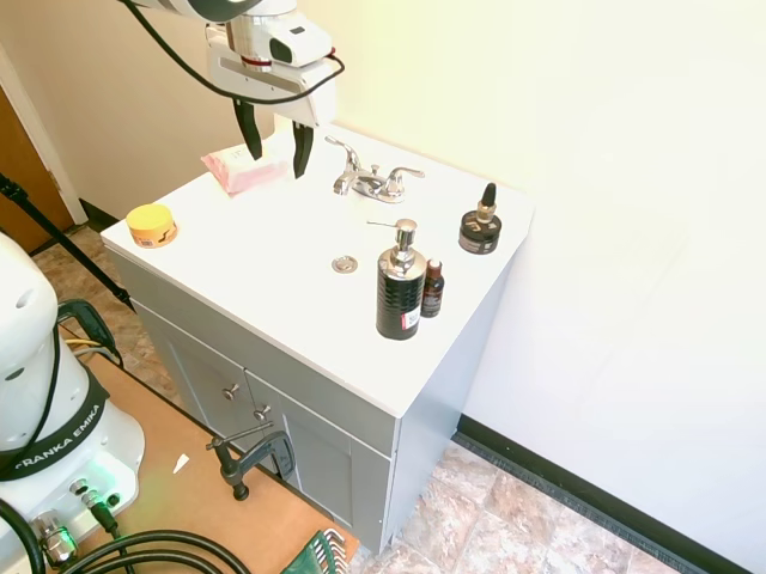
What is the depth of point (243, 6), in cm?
48.3
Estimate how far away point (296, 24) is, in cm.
56.0
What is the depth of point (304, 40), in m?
0.546
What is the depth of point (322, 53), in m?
0.566
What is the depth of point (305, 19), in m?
0.578
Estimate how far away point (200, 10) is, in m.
0.465
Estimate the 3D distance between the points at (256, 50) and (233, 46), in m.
0.036
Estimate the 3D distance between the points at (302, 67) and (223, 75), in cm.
15.8
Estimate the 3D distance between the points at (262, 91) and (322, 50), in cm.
10.8
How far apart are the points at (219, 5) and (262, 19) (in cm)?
8.7
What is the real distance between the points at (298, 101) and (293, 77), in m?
0.028
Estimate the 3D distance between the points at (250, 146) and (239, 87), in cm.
9.2
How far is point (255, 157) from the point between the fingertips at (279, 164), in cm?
4.1
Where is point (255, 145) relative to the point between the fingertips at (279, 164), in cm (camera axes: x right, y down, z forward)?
-3.5, -2.8, -0.5
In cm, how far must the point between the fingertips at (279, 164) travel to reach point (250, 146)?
5.0
